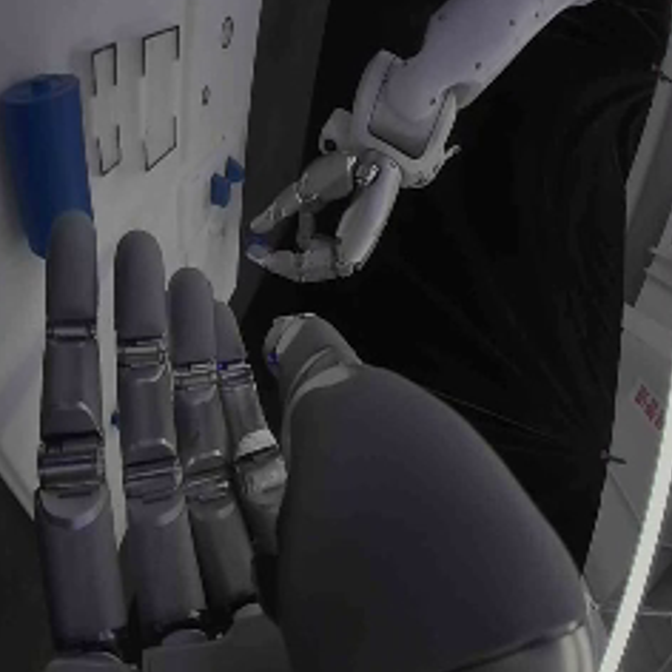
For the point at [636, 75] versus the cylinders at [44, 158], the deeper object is the point at [636, 75].
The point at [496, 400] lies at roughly 97.1 centimeters from the camera.
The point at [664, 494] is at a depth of 136.6 centimeters.
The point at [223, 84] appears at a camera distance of 32.0 centimeters.
